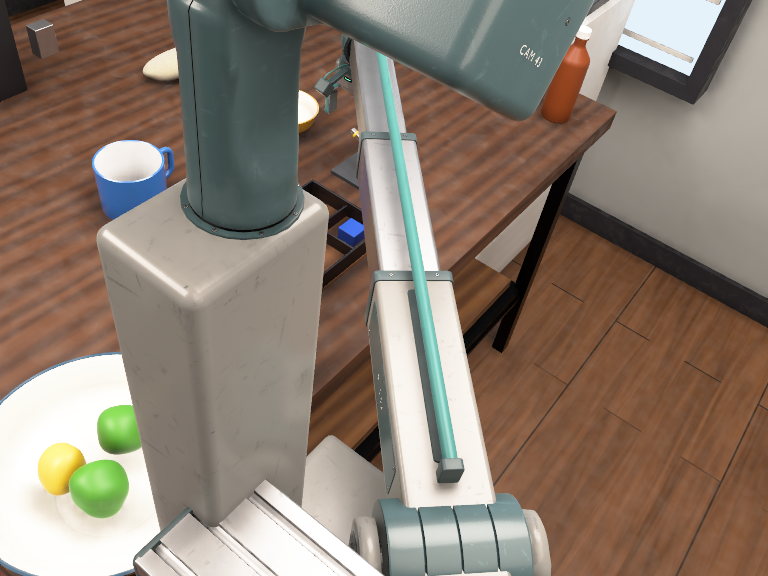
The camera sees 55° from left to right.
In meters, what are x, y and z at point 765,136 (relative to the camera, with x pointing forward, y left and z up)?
(2.325, -1.204, 0.478)

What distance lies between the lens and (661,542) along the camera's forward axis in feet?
6.674

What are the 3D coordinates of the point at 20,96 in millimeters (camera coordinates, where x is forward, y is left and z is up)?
(1533, 756, 399)

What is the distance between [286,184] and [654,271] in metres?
2.632

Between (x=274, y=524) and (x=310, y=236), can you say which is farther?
(x=274, y=524)

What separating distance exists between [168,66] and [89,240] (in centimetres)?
51.7

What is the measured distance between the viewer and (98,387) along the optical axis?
3.382ft

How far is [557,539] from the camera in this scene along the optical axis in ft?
6.568

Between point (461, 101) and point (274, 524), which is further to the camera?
point (461, 101)

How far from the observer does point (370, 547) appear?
0.666 metres

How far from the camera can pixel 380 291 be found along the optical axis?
846 millimetres

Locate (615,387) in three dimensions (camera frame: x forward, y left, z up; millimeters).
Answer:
(2387, -750, -322)

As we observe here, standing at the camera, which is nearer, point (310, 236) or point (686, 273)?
point (310, 236)

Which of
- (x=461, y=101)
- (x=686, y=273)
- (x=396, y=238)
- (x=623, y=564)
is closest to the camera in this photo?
(x=396, y=238)

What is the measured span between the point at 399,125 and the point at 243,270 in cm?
71.9

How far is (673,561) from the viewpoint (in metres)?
2.000

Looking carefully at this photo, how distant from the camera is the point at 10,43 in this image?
1463 millimetres

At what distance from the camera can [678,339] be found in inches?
101.08

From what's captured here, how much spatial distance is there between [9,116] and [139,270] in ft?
4.314

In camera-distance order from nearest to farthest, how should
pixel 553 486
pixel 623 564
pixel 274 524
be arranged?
1. pixel 274 524
2. pixel 623 564
3. pixel 553 486

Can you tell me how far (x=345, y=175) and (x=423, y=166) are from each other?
0.176m

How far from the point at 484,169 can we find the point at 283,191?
1.215m

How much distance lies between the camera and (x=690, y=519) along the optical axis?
209.4 centimetres
